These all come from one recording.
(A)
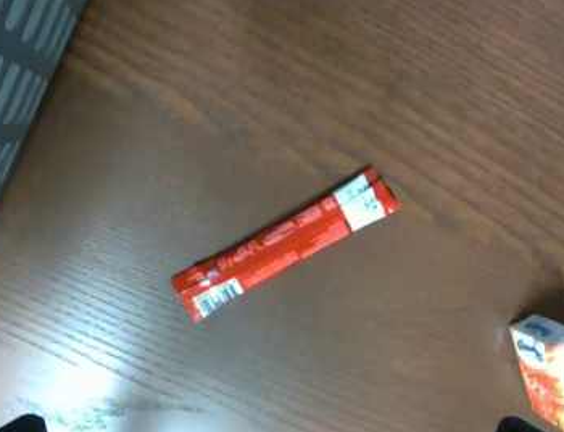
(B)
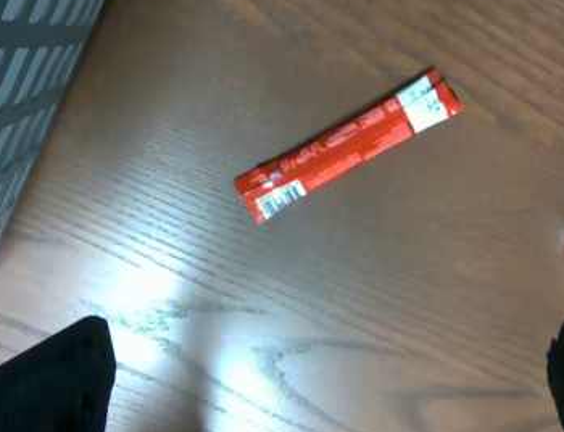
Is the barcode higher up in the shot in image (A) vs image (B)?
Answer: no
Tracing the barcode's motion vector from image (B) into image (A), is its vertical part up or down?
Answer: down
